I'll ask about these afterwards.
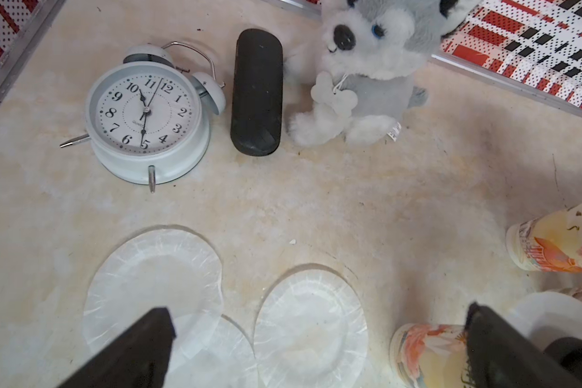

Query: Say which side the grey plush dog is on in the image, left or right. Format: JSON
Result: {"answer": "right"}
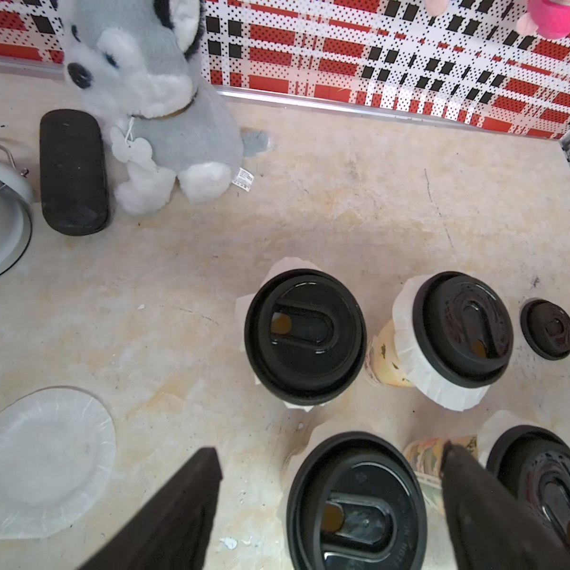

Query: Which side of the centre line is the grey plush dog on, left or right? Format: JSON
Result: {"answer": "left"}
